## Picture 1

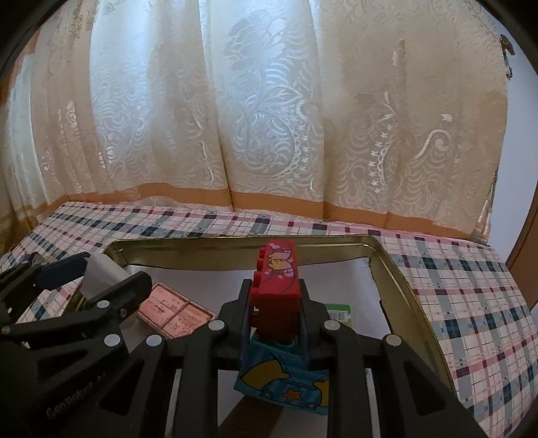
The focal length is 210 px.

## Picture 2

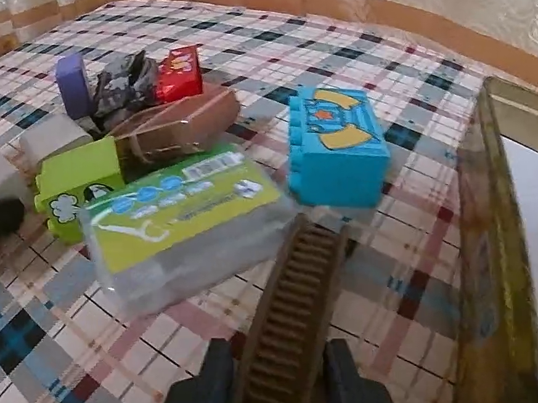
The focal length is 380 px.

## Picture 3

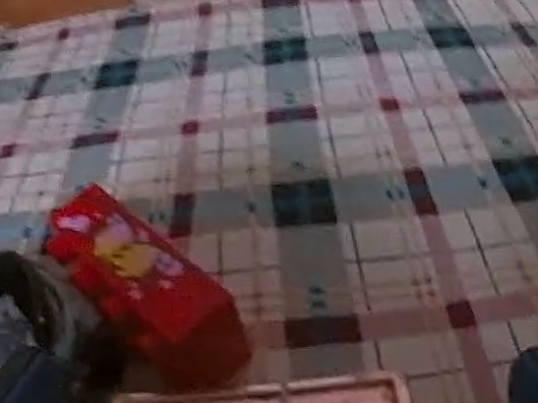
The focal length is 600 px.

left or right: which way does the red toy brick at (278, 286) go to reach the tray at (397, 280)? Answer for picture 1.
right
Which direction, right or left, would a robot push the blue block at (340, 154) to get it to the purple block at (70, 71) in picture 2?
left
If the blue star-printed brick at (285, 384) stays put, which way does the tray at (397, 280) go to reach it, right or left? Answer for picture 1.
left
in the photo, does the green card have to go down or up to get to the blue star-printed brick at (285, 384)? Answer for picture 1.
down
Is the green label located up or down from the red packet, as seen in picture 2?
down
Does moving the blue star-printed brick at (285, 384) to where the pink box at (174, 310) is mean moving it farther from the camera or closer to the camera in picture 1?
farther
